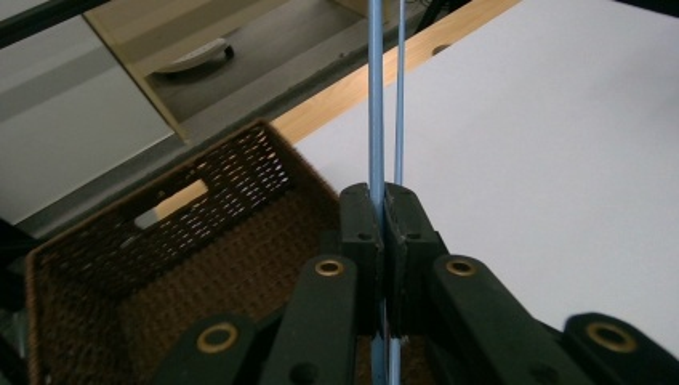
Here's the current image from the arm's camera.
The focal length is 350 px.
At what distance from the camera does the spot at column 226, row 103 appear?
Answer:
154.7cm
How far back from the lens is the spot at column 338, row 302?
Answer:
6.1cm
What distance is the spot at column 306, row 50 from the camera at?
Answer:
165.9cm
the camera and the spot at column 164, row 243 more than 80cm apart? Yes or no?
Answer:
No
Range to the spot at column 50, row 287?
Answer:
31.6cm
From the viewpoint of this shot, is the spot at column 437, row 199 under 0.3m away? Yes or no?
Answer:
No
